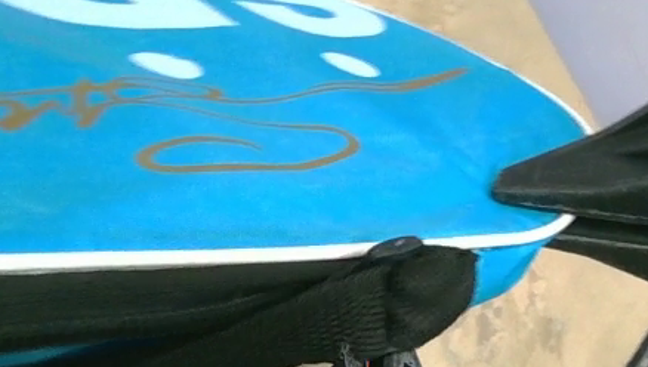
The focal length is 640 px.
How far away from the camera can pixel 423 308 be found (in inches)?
5.20

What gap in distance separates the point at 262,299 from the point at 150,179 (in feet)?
0.11

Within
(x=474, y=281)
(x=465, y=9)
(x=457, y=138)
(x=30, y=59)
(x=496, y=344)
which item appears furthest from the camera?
(x=465, y=9)

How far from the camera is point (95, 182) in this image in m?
0.13

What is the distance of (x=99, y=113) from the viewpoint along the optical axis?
0.15m

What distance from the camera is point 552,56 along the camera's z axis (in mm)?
558

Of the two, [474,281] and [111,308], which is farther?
[474,281]

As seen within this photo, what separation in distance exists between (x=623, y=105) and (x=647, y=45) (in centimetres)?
5.8

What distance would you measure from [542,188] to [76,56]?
0.13 m

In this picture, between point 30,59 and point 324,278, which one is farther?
point 30,59

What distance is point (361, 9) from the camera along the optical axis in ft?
0.95

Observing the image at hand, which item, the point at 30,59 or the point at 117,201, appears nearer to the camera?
the point at 117,201

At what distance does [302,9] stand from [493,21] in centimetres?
29.7

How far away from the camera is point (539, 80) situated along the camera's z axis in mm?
527

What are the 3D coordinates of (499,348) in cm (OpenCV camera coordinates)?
(10.6, 9.9, 36.6)

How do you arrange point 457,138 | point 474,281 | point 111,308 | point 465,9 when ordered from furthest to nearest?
point 465,9 → point 457,138 → point 474,281 → point 111,308

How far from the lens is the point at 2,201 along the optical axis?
11.9cm

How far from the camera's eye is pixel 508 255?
0.15 m

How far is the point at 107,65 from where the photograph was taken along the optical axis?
18.0 centimetres

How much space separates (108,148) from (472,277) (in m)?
0.08

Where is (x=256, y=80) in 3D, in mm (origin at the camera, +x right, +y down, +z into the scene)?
(-19, -30, 200)

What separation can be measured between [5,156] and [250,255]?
0.05m

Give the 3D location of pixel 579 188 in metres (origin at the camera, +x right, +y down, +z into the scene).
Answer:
(0.070, 0.001, 0.167)
